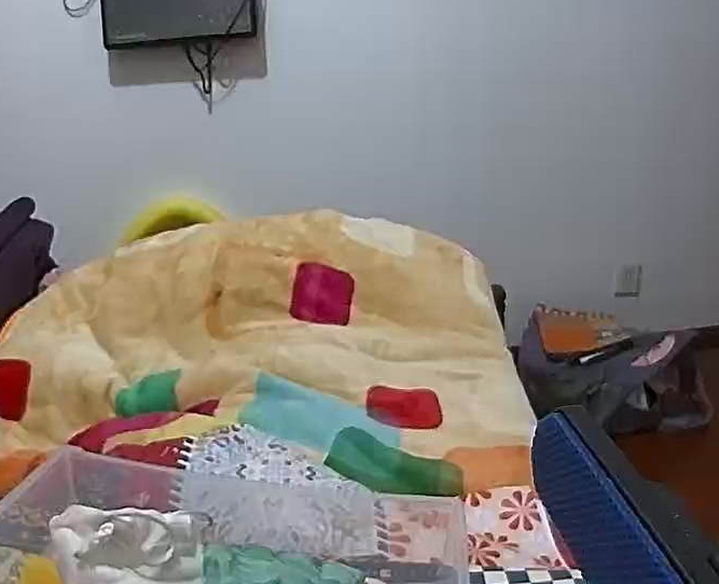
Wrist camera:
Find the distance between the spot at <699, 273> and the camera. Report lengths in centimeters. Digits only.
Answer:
190.3
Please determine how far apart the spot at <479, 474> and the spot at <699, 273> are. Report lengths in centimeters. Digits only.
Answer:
162.0
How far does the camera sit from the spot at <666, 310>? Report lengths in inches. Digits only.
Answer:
76.2
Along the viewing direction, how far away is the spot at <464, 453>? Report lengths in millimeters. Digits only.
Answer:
649
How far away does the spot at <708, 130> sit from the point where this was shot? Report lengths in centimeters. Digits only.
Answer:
175.3
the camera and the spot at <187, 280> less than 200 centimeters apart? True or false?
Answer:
true
